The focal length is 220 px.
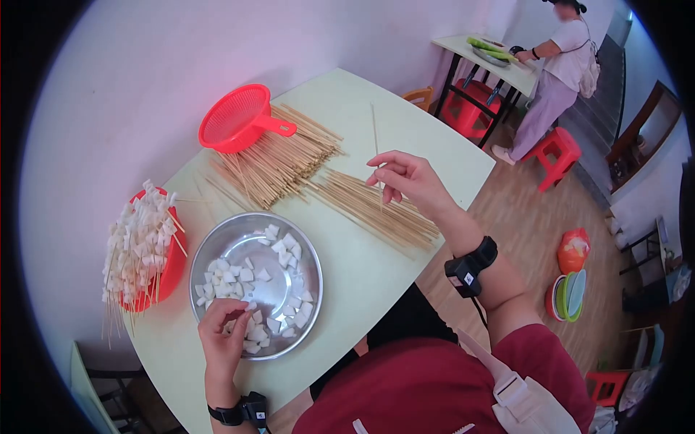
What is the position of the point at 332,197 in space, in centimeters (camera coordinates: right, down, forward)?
(-5.1, -3.0, 41.8)

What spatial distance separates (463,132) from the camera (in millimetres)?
1297

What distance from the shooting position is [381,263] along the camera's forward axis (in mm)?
368

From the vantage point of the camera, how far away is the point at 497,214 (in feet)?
4.218

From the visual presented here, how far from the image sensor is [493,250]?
0.287m

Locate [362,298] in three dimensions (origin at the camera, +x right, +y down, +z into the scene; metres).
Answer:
(0.005, 0.138, 0.341)

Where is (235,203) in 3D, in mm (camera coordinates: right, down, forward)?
(-249, -18, 400)

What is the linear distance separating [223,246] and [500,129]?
224.5 cm

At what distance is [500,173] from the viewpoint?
148.1cm

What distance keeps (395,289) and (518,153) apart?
5.652ft

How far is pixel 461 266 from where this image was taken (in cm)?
27.4

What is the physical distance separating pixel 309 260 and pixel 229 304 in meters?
0.146

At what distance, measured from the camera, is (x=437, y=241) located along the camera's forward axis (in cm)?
39.3

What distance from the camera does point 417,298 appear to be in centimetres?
63.9

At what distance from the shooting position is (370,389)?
199mm

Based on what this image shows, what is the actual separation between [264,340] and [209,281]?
14.5 cm
